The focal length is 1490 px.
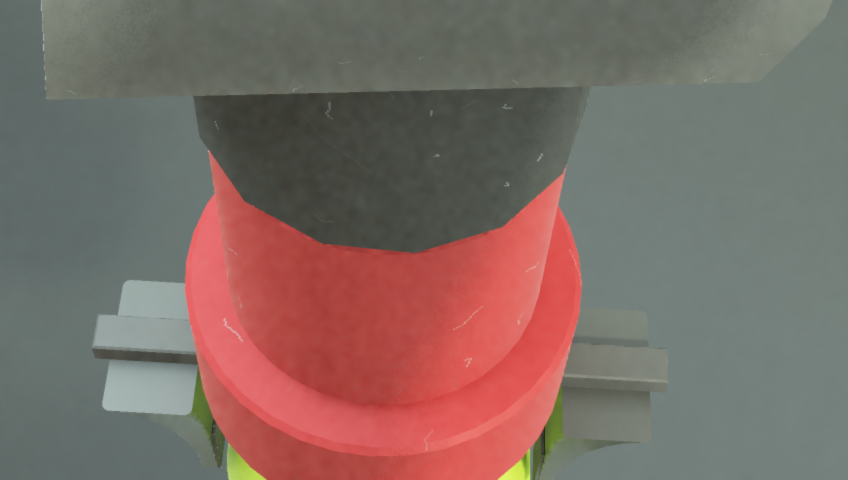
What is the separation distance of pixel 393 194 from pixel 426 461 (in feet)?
0.282

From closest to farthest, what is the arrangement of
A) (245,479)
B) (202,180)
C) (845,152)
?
(245,479), (845,152), (202,180)

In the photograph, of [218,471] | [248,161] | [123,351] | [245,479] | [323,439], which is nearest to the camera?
[248,161]

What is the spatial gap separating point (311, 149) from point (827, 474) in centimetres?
51.1

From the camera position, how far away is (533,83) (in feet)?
0.640

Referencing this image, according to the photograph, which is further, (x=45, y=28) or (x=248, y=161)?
(x=248, y=161)

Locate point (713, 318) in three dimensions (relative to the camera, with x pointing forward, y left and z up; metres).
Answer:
(0.669, -0.130, -0.035)

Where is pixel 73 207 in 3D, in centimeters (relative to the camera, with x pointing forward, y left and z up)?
(87.0, 20.5, 1.9)

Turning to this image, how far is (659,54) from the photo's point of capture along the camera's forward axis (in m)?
0.191

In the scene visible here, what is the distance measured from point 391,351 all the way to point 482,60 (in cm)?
9.6

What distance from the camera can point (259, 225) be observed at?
24.9 centimetres

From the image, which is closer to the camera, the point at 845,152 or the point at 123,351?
the point at 123,351

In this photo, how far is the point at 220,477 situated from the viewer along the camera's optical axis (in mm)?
906

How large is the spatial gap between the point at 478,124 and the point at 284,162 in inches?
1.23

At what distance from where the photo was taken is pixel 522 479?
39.2cm

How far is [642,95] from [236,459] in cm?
31.3

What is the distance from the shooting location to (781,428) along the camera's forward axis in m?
0.675

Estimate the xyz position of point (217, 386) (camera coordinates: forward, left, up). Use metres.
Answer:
(0.301, 0.042, -0.030)

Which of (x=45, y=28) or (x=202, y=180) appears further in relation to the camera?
(x=202, y=180)

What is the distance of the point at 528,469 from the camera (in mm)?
399

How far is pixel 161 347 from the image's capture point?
0.337 meters

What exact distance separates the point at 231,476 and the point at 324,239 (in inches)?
6.72

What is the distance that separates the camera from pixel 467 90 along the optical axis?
0.205m
